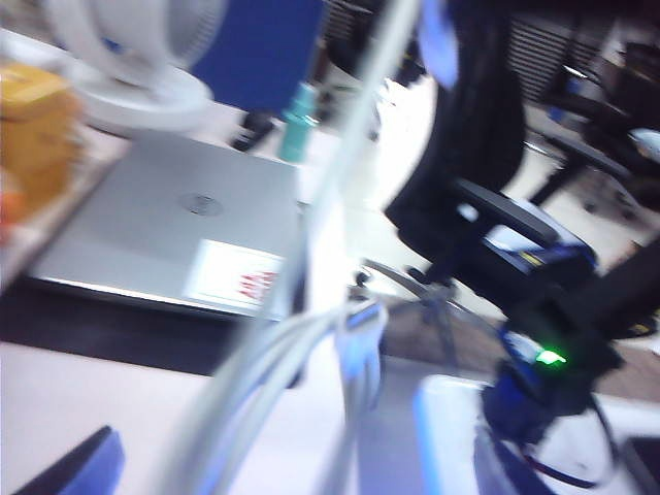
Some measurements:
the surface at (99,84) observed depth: 642mm.
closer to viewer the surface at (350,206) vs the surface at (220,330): The surface at (220,330).
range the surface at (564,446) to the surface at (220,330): 343mm.
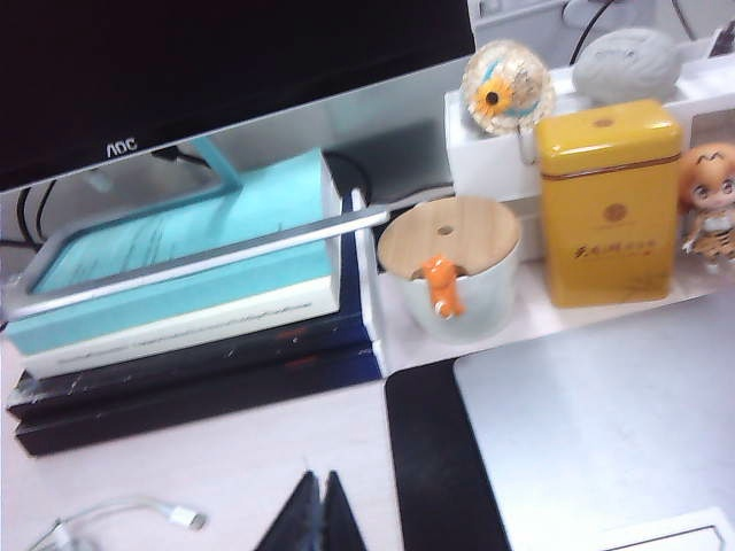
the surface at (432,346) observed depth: 407mm.
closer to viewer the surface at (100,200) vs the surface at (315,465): The surface at (315,465).
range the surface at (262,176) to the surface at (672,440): 393mm.
